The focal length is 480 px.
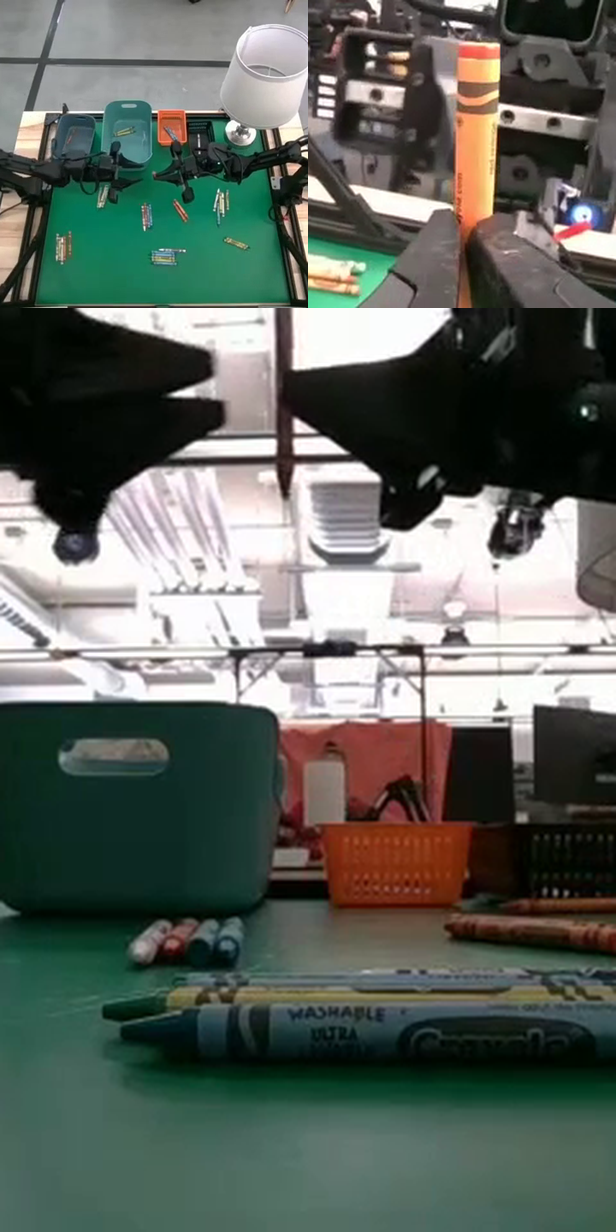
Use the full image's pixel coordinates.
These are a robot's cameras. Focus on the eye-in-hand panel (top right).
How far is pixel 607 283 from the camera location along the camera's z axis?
55.7 centimetres

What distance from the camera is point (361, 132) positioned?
0.732 feet

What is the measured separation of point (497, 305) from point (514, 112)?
0.139 m

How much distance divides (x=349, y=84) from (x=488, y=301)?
158 millimetres

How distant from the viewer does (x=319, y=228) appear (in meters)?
0.583

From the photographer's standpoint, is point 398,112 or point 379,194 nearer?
point 398,112

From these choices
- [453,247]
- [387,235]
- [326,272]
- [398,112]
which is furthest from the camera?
[387,235]

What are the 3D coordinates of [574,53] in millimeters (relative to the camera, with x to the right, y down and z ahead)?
(50, -45, 220)

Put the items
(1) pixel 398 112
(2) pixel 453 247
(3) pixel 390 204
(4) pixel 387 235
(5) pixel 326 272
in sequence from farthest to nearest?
(3) pixel 390 204
(4) pixel 387 235
(5) pixel 326 272
(1) pixel 398 112
(2) pixel 453 247

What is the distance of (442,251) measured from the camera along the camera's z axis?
0.275 feet

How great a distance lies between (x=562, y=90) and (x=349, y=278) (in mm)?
368

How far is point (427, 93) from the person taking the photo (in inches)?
7.82

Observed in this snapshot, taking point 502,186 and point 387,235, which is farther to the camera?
point 387,235

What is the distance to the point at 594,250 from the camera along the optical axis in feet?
2.072

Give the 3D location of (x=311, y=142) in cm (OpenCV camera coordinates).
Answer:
(-18.1, -1.3, 56.1)

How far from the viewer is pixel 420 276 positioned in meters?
0.074

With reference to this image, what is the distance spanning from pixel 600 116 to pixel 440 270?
0.395 ft

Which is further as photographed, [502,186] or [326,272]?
[326,272]

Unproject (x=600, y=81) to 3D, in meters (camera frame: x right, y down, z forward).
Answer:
(0.062, -0.033, 0.220)

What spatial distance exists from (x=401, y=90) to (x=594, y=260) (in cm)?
44.9

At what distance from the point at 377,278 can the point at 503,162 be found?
1.148 feet

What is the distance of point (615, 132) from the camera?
0.169m

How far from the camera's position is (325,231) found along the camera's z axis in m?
0.583
